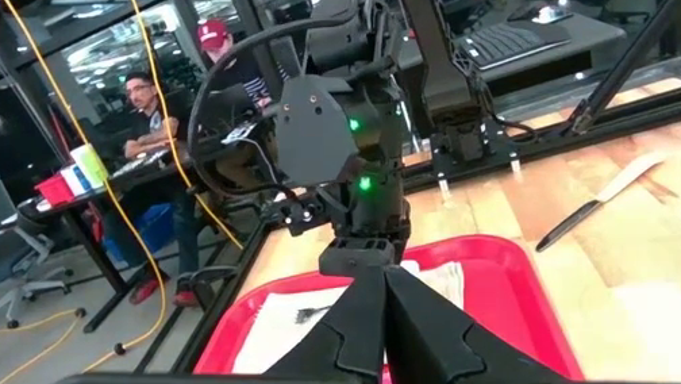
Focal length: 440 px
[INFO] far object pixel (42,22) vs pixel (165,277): Pixel (42,22).
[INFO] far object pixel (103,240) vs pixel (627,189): Pixel (103,240).
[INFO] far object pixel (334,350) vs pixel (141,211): Pixel (141,211).
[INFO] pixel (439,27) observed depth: 0.58 m.
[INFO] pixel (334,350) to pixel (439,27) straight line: 0.59 m.
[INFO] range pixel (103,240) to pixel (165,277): 0.54 m.
